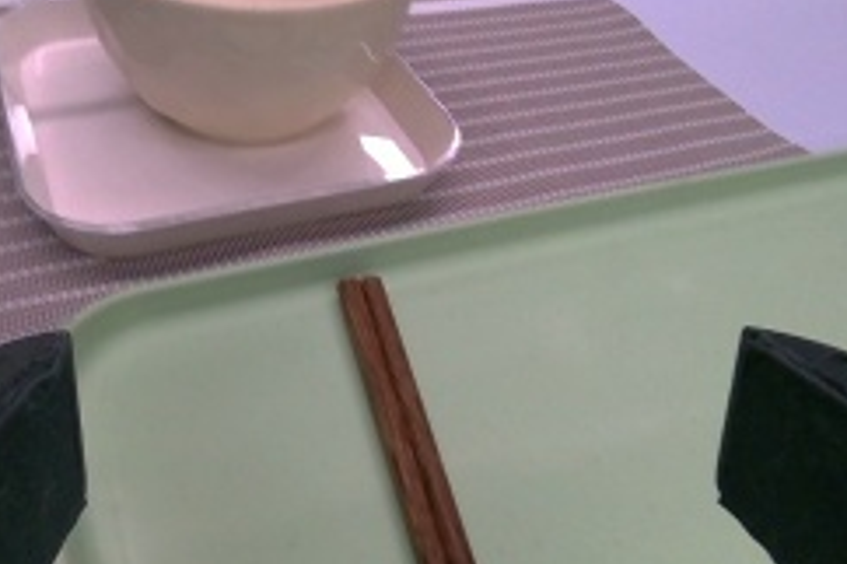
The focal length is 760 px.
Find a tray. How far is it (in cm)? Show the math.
Location: (141, 190)
Edges: (6, 111), (423, 188)
Size in pixels = √((423 - 6)² + (188 - 111)²) = 424 px
Physical size ≈ 15.5 cm
Distance from the camera = focal length · physical size / size in pixels = 760 · 15.5 / 424 = 27.8 cm
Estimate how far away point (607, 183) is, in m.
0.291
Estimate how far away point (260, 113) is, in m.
0.253
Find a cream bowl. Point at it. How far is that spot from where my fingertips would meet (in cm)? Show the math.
Where the fingertips would meet: at (385, 372), depth ≈ 11.4 cm
Cream bowl: at (250, 50), depth ≈ 22.5 cm
Ahead = object depth - fingertip depth = 22.5 - 11.4 = 11.1 cm
Right of the fingertips ≈ -3.0 cm
Down from the fingertips ≈ -8.8 cm
Total distance = √(ahead² + right² + down²) = √(11.1² + (-3.0)² + (-8.8)²) = 14.5 cm
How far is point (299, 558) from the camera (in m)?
0.177
